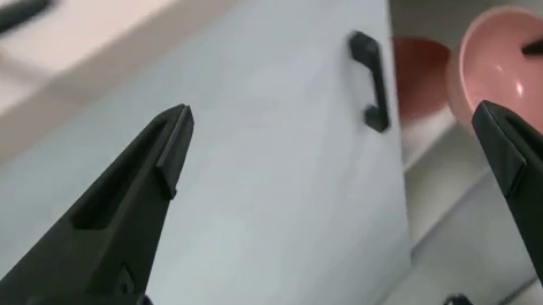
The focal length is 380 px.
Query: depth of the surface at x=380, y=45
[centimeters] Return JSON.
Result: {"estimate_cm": 25.7}
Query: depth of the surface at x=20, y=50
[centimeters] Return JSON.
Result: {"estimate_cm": 18.7}
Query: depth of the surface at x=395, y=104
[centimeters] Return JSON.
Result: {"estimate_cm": 33.6}
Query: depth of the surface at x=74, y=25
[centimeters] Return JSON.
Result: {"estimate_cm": 18.8}
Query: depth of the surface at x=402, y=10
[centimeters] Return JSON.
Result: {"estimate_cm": 65.7}
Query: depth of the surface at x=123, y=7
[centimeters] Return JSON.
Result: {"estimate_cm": 18.4}
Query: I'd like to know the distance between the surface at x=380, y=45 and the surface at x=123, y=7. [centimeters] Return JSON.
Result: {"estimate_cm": 16.4}
